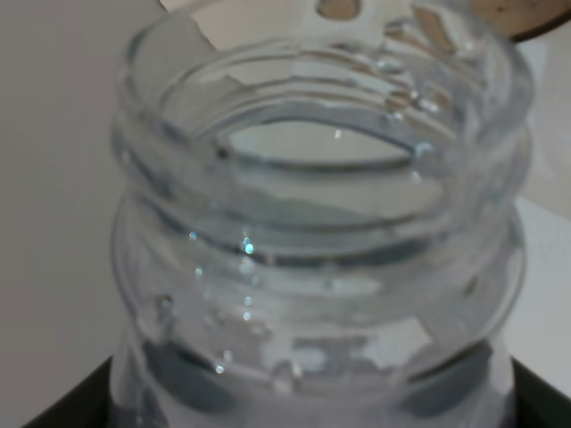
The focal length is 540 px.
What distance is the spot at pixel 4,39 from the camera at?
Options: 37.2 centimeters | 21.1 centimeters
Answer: 37.2 centimeters
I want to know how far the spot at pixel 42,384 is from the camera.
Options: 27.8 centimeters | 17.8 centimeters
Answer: 27.8 centimeters
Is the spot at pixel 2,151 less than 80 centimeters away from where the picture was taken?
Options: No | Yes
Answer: Yes
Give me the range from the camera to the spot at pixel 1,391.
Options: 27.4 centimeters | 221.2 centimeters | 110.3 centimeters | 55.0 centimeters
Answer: 27.4 centimeters
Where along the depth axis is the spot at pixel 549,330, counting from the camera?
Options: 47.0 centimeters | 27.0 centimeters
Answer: 27.0 centimeters
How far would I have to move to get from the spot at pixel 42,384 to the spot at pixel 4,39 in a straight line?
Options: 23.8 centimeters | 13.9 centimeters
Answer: 23.8 centimeters
